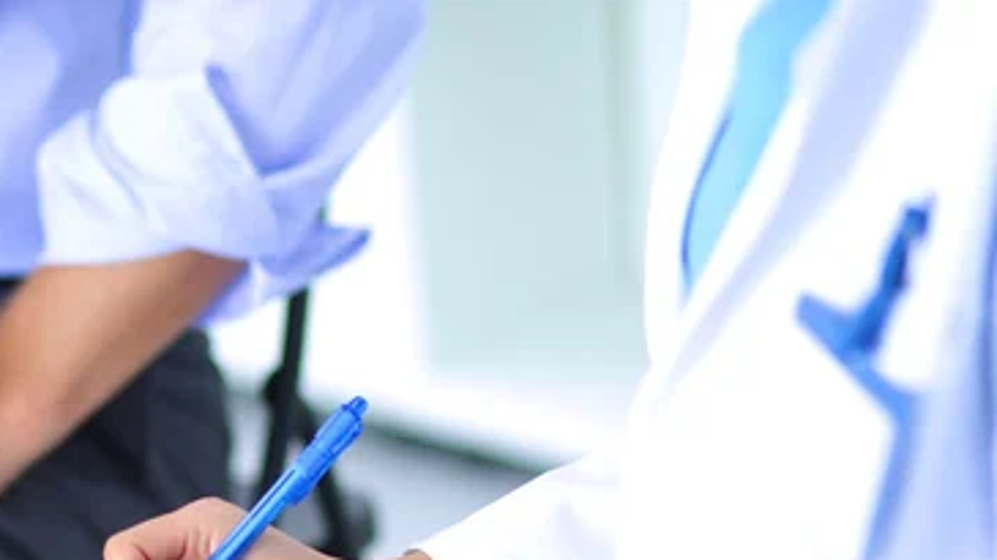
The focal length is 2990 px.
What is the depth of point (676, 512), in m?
0.97
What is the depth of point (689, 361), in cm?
98.1
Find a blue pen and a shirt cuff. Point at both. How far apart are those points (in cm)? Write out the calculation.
Blue pen: pixel (277, 501), depth ≈ 111.0 cm
Shirt cuff: pixel (181, 195), depth ≈ 140.8 cm
Offset in the image plane ≈ 15.2 cm
Depth offset = 140.8 - 111.0 = 29.8 cm
Distance = sqrt(offset in the image plane^2 + depth offset^2) = sqrt(15.2^2 + 29.8^2) = 33.5 cm
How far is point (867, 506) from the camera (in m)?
0.91
